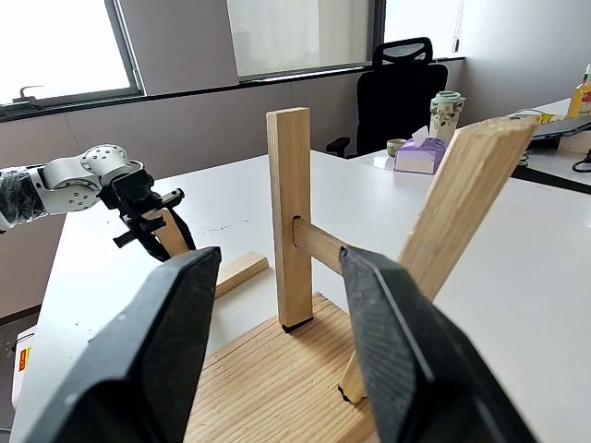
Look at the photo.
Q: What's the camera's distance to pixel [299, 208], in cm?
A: Around 25.0 cm.
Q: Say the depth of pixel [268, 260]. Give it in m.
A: Pixel [268, 260] sits about 0.423 m away.
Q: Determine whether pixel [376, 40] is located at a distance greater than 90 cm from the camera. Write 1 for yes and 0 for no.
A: 1
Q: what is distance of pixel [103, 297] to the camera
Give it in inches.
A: Roughly 15.9 in from the viewpoint.
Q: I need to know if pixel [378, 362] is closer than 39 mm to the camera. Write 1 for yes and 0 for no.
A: 0
